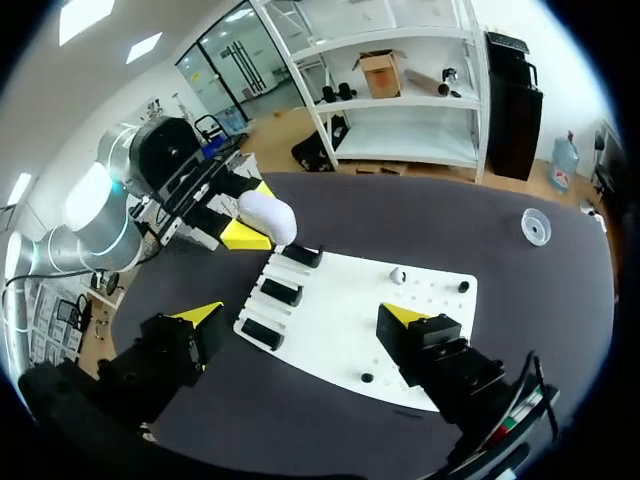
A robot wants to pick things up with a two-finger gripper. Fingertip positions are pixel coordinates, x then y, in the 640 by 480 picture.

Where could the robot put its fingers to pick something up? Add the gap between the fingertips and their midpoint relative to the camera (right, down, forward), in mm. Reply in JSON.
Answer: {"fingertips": [[279, 310], [292, 282]], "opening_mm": 41, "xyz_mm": [-28, 83, 270]}

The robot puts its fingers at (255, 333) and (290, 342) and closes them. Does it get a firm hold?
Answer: No

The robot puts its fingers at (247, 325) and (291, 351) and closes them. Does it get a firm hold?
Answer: Yes

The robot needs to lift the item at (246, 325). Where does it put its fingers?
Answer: [[260, 350], [275, 322]]

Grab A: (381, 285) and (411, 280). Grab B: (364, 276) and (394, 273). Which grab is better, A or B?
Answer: A

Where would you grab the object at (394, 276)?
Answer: [[381, 286], [410, 281]]

